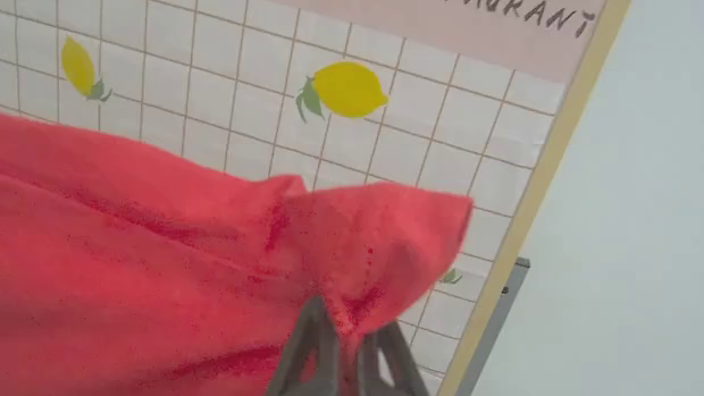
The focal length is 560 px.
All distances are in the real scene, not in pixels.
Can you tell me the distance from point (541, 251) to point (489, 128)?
29.1 centimetres

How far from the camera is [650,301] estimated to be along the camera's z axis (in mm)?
748

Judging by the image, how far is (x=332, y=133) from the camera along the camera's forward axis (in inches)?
21.52

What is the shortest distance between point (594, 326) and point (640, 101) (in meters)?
0.304

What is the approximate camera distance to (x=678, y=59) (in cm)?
65.1

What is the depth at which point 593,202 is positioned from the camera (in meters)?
0.718

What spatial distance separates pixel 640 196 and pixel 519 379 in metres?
0.310

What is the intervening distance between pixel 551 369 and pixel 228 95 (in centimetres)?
59.3

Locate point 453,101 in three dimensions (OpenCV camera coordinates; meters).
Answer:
(0.091, -0.085, 0.521)

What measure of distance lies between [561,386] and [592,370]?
1.95 inches

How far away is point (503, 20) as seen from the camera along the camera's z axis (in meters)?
0.493

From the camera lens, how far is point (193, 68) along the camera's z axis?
0.545 m

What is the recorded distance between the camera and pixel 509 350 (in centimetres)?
80.6

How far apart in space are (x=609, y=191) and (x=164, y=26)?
0.546 m

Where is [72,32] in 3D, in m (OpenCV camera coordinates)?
(-0.273, -0.161, 0.550)

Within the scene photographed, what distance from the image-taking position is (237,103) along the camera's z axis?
550 mm

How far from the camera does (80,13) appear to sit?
1.781 ft

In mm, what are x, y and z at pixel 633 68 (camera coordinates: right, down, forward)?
(316, -144, 662)
